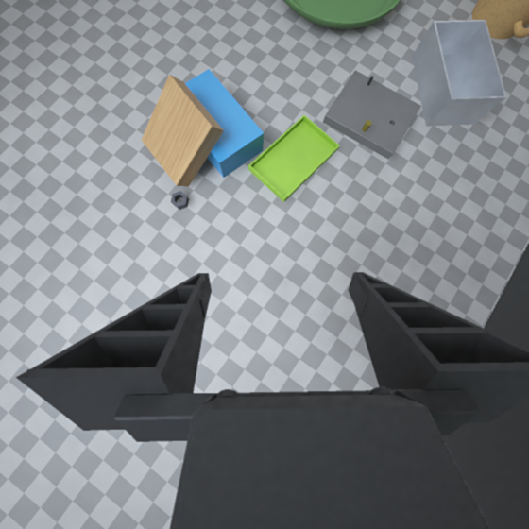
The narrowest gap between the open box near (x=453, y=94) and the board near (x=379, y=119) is 1.2 centimetres.
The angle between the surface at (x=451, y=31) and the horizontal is 90°.
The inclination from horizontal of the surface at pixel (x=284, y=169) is 0°.
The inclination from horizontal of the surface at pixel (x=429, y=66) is 90°.
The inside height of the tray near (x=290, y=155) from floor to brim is 0.8 centimetres.
